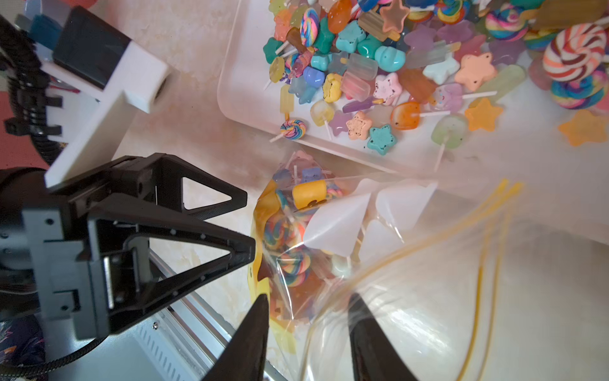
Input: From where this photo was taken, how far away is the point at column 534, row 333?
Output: 5.8 in
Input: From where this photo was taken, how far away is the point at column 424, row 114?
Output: 6.6 in
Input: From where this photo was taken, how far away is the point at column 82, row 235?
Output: 4.0 in
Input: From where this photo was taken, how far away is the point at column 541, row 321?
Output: 5.7 in
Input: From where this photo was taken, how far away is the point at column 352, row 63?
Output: 6.9 in
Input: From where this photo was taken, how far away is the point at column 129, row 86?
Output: 4.5 in
